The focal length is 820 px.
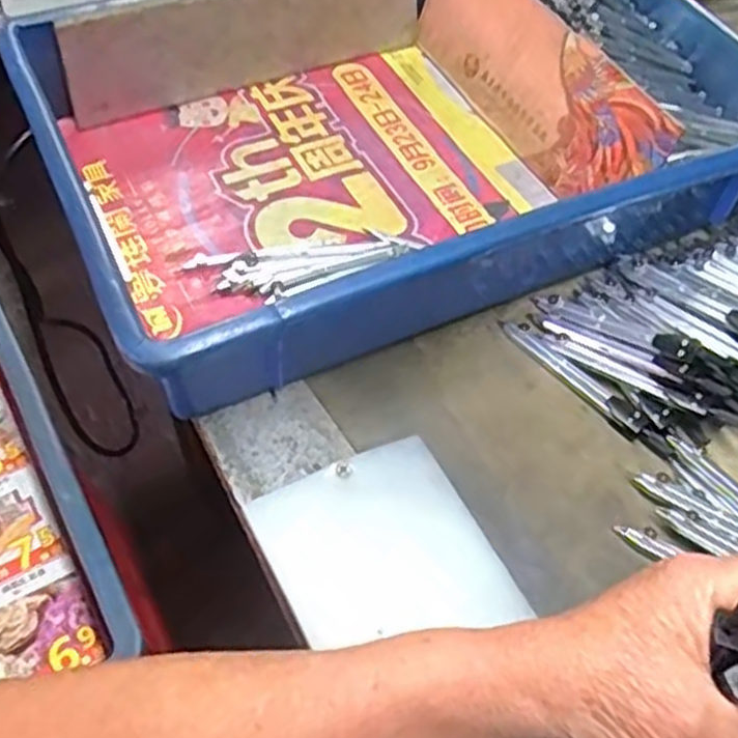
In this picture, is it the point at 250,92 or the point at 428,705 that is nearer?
the point at 428,705

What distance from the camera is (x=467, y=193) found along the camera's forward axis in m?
0.518

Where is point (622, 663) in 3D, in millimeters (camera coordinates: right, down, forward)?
(80, 93, 260)

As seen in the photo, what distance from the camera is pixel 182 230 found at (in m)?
0.487

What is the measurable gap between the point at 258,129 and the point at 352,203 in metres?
0.090

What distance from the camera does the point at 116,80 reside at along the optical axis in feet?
1.709

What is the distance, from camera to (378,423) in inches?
16.52

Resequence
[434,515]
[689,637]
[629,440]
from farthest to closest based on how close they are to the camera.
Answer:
[629,440] → [434,515] → [689,637]

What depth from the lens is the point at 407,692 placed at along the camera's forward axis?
0.270 metres

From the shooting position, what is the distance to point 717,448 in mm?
422

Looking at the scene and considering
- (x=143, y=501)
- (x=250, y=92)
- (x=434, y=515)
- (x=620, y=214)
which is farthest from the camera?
(x=143, y=501)

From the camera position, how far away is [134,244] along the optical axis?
48.1cm

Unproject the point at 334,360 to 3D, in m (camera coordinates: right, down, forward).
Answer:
(-0.018, -0.005, 0.435)

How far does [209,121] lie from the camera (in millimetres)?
548

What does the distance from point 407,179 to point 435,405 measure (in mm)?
171

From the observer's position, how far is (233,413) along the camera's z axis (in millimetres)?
423

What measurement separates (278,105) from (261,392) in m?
0.233

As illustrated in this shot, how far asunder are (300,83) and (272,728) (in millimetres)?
439

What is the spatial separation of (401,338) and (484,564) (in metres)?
0.137

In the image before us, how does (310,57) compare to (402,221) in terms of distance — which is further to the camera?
(310,57)

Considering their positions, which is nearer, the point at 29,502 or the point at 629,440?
the point at 629,440

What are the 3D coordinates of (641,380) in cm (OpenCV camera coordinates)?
(14.3, 0.6, 42.9)

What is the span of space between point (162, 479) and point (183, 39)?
717 mm
